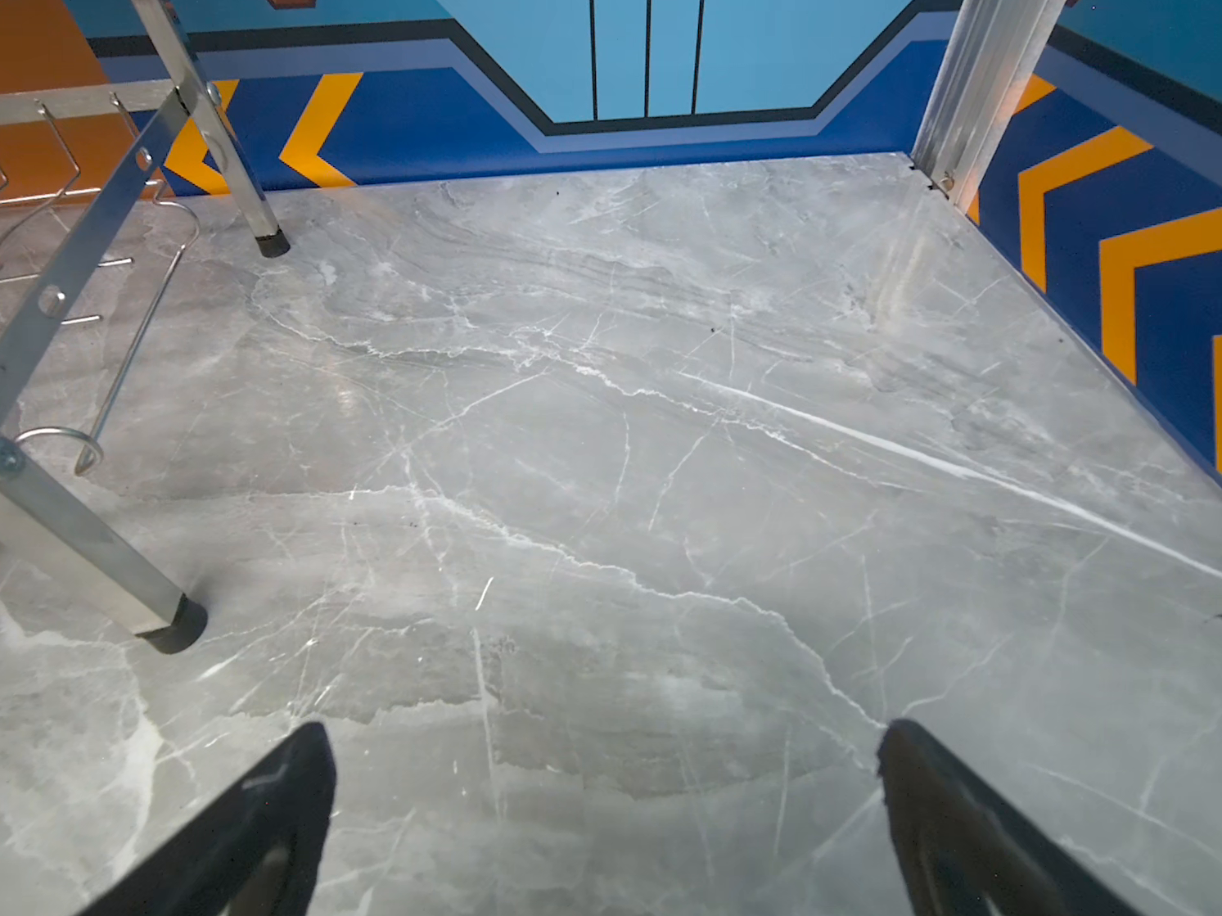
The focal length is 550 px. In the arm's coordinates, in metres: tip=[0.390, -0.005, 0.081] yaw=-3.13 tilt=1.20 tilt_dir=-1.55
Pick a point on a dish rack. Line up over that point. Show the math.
Dish rack: at (15, 495)
Going straight down, the gripper lands at: (606, 828)
Error right in the picture: about -0.137 m
Error up in the picture: about 0.052 m
Picture right, in the arm's axes = (cos(yaw), sin(yaw)) = (cos(-3.13), sin(-3.13)) = (-1.000, -0.012)
Picture up, in the arm's axes = (-sin(yaw), cos(yaw)) = (0.012, -1.000)
Move = error right * picture right + error up * picture up = -0.137 * (-1.000, -0.012) + 0.052 * (0.012, -1.000) = (0.138, -0.050) m
Goal = tip + move = (0.390, -0.005) + (0.138, -0.050) = (0.528, -0.055) m
Length of the move = sqrt(0.138^2 + (-0.050)^2) = 0.147 m
Already lined up (within 0.02 m)? 0.147 >= 0.02, so no
